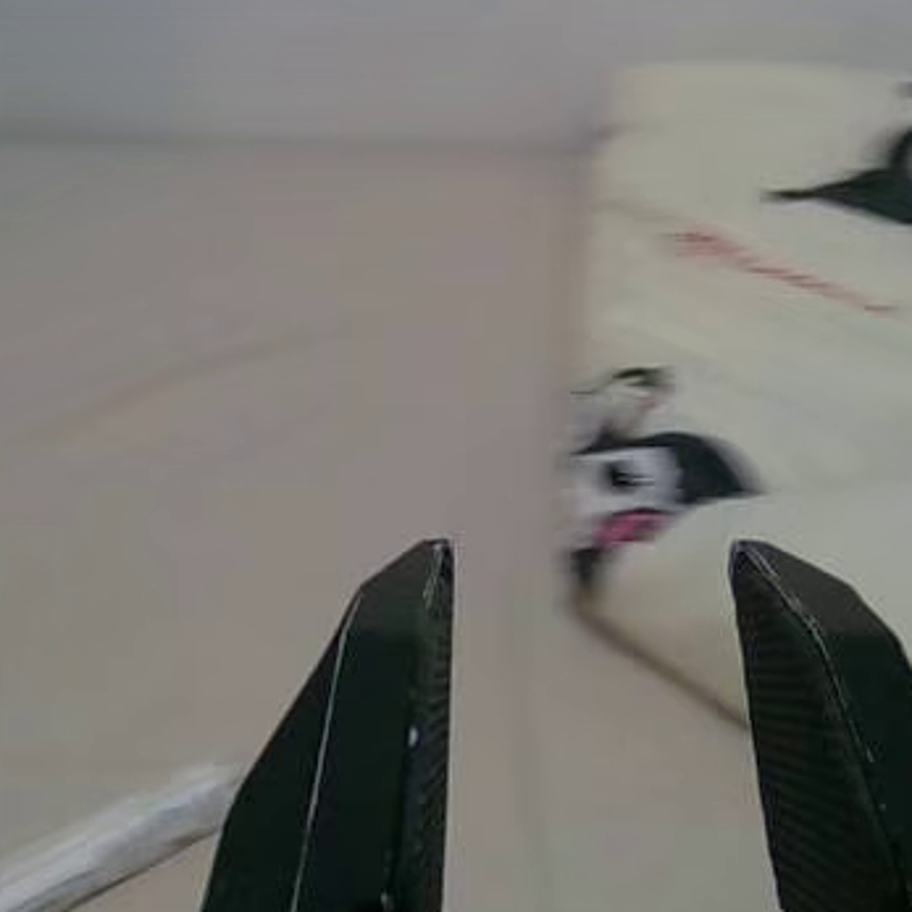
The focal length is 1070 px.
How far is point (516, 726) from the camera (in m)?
0.484
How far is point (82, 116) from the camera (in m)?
0.906
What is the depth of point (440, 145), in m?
0.902
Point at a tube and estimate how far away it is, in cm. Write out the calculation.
Location: (64, 873)
Edges: (44, 848), (76, 908)
Apparent span = sqrt((76 - 44)**2 + (908 - 848)**2) = 68 px
True span ~ 2.7 cm
Distance = focal length * true span / apparent span = 1070 * 2.7 / 68 = 42.5 cm
